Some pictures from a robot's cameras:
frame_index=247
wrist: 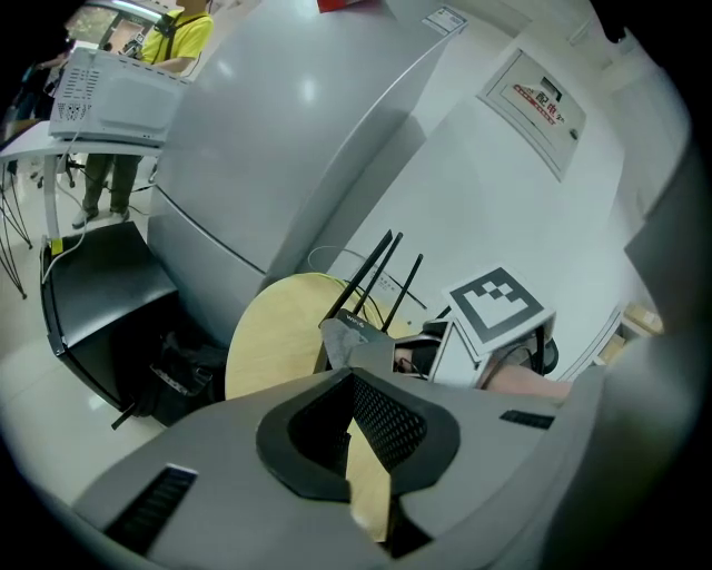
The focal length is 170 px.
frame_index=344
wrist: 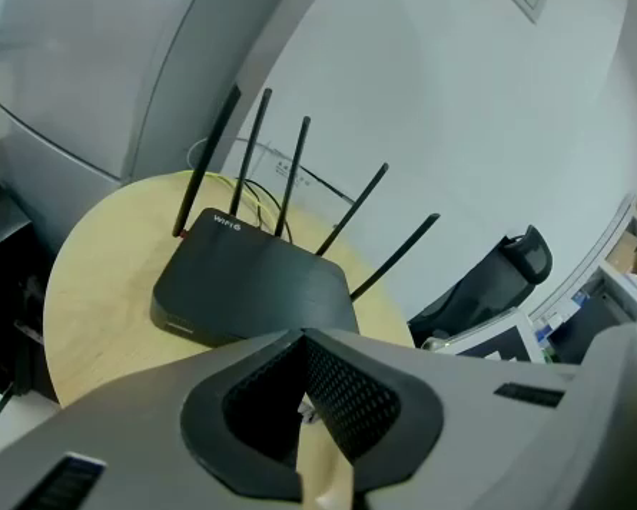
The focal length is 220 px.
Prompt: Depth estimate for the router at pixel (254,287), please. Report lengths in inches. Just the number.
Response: 9.6

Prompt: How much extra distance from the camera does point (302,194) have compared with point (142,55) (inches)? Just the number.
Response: 16.7

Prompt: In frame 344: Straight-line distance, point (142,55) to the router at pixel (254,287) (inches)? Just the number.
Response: 14.4

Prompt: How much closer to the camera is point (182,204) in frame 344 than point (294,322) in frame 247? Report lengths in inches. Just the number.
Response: 2.3

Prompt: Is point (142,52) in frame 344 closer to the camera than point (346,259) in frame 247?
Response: yes

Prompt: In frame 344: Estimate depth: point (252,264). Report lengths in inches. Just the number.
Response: 10.5

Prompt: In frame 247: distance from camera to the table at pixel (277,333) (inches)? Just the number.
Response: 9.6

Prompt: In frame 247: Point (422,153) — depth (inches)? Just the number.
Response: 19.0

